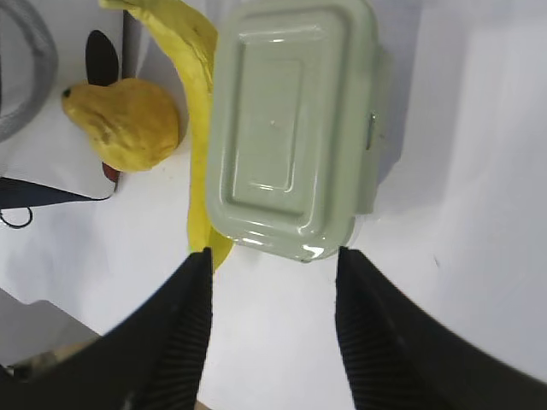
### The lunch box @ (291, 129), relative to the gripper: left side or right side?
right

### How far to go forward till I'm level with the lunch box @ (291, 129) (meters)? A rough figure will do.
0.12 m

